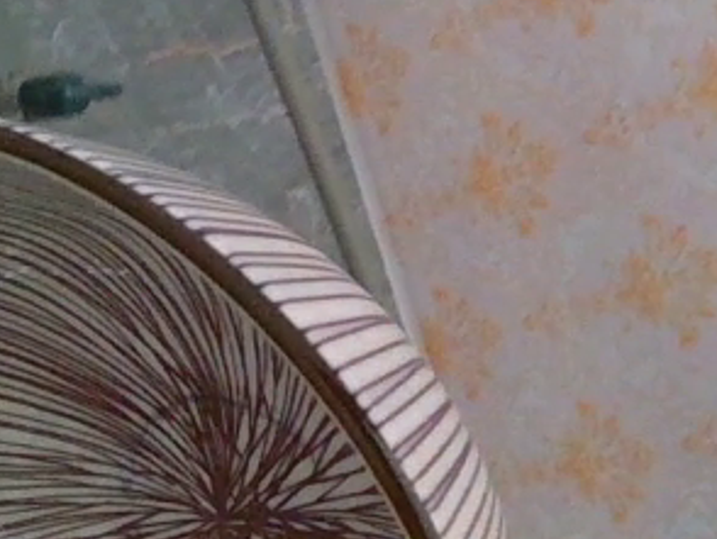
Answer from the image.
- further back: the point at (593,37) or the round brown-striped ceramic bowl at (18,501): the point at (593,37)
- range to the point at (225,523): 5.6 inches
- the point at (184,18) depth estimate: 15.0 inches
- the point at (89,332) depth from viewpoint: 5.3 inches
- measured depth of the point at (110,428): 5.6 inches
